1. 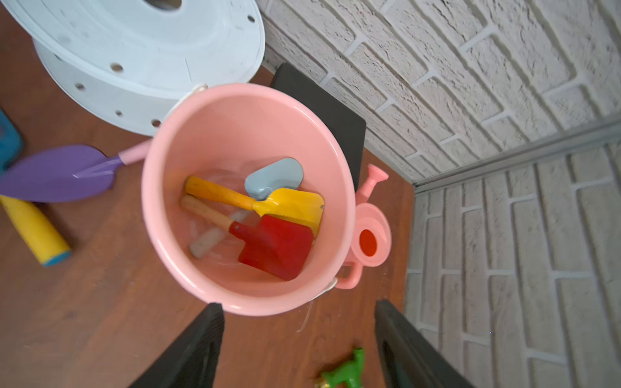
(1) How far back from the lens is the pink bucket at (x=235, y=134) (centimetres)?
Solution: 28.5 centimetres
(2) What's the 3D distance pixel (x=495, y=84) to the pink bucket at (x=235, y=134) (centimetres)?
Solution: 46.9 centimetres
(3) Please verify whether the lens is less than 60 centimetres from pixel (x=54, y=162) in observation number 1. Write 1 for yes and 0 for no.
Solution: 1
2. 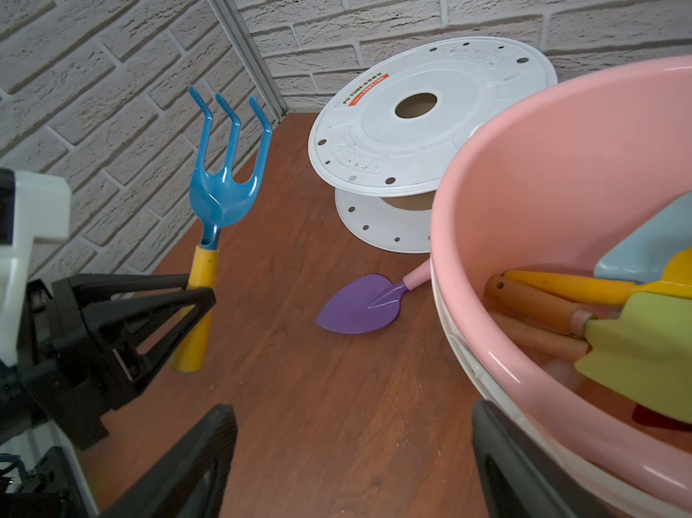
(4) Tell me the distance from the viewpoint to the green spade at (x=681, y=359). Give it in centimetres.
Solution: 15.8 centimetres
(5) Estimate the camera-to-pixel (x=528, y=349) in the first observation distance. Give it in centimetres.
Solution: 35.0 centimetres
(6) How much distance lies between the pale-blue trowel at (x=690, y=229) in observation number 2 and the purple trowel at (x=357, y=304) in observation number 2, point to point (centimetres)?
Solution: 28.3 centimetres
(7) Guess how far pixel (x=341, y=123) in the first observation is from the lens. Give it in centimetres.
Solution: 47.2 centimetres
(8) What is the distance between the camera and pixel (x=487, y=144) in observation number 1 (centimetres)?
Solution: 49.3 centimetres
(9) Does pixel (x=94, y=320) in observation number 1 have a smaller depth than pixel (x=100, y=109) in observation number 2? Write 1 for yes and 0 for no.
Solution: 1
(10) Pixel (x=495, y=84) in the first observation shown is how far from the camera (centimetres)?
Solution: 39.6 centimetres
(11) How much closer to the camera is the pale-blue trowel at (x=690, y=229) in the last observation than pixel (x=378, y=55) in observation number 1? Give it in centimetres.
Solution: 24.1 centimetres
